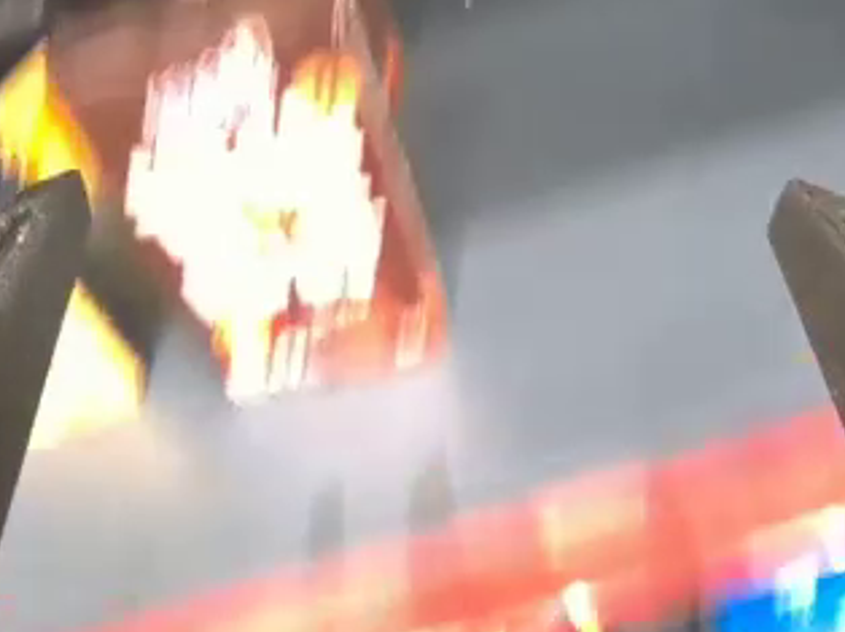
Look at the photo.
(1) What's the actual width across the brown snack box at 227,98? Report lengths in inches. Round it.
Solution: 3in
